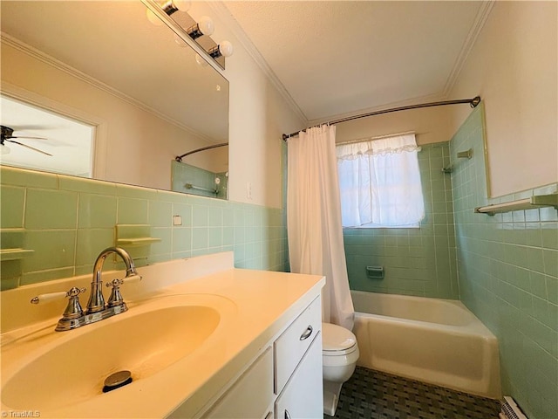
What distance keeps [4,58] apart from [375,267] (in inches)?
102

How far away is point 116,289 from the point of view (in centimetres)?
64

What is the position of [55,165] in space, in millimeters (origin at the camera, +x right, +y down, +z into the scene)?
(-620, -122, 613)

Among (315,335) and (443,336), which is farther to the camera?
(443,336)

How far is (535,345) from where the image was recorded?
1003 millimetres

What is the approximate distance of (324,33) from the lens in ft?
4.67

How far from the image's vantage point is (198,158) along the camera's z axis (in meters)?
1.13

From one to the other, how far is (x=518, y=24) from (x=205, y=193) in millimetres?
1707

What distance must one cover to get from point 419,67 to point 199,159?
1.85 m

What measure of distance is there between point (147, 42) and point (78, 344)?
1.07m

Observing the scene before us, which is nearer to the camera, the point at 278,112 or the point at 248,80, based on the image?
the point at 248,80

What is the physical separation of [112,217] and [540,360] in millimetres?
1840

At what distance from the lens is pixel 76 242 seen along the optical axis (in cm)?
64

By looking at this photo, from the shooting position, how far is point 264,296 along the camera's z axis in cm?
74

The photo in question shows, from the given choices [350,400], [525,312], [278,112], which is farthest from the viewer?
[278,112]

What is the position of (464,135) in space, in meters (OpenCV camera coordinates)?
(1.46, -0.58, 1.75)

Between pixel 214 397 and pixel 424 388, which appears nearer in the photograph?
pixel 214 397

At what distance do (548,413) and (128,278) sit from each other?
1.71 m

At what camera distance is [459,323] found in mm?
1761

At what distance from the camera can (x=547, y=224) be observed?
0.91m

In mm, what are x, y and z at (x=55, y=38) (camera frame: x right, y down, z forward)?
(-648, -494, 641)

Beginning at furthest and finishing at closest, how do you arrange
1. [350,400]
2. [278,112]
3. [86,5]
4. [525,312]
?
1. [278,112]
2. [350,400]
3. [525,312]
4. [86,5]

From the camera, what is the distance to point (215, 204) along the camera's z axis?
3.89 ft
